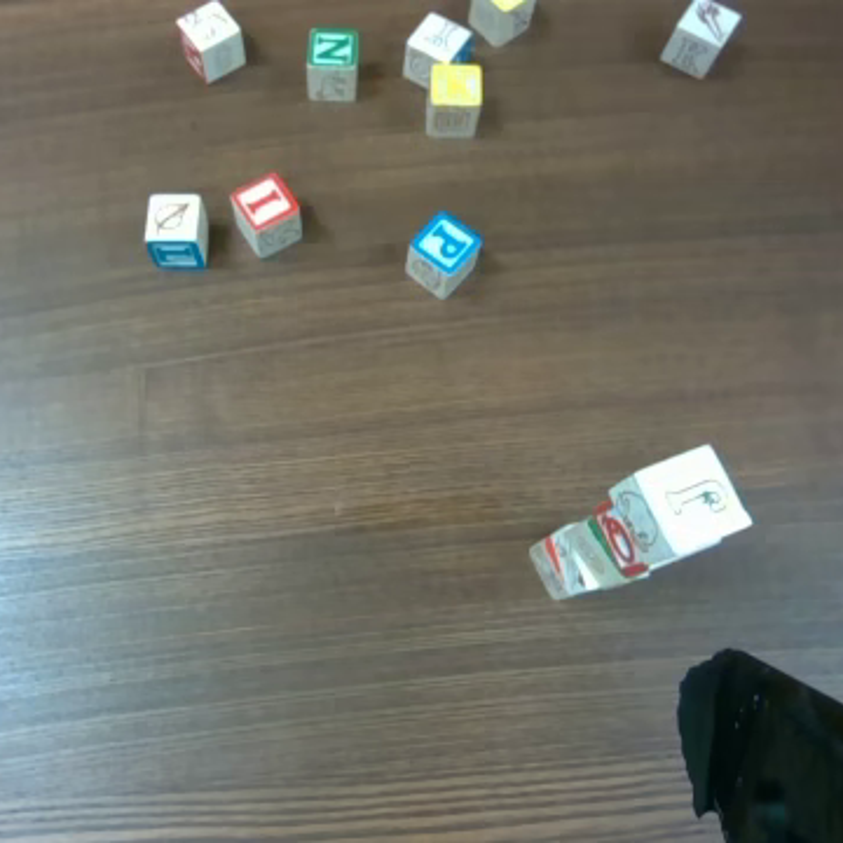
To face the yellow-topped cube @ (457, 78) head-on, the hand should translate 7.2 cm right and 5.8 cm up.
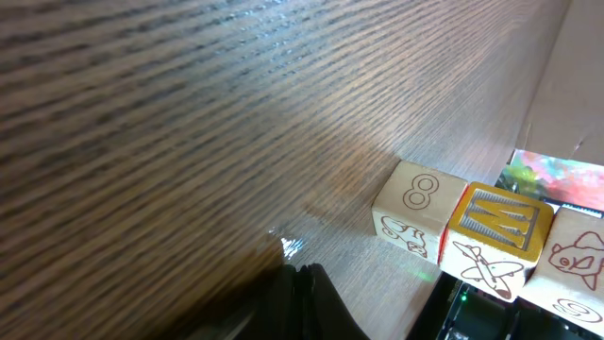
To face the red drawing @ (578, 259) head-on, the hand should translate 8.7 cm right and 0.6 cm up.
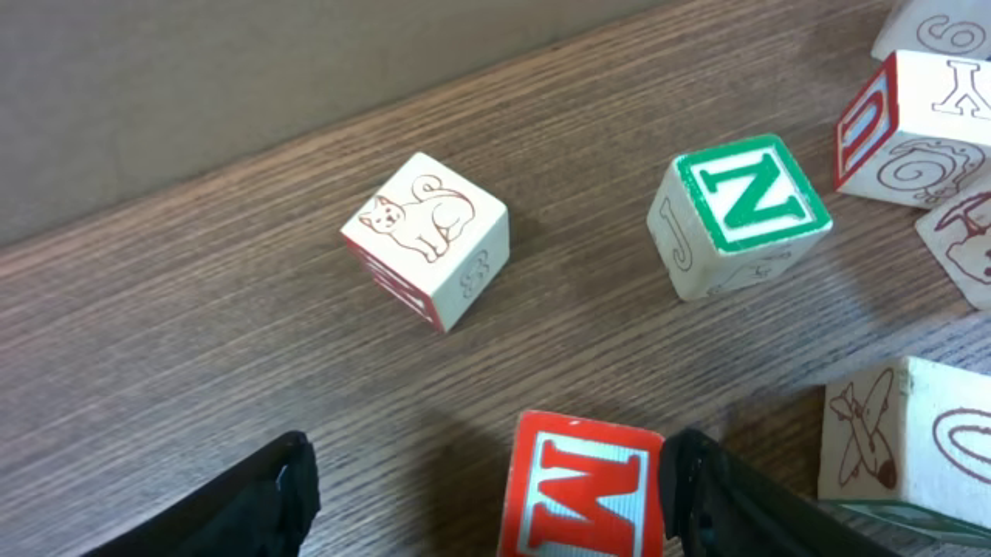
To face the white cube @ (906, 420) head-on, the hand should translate 8.4 cm right and 0.3 cm up.
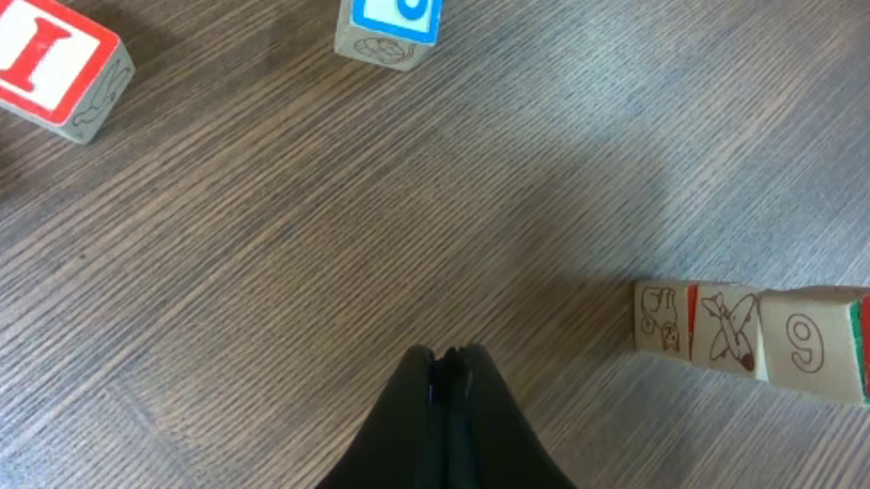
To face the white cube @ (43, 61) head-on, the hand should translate 10.7 cm left and 3.1 cm up.
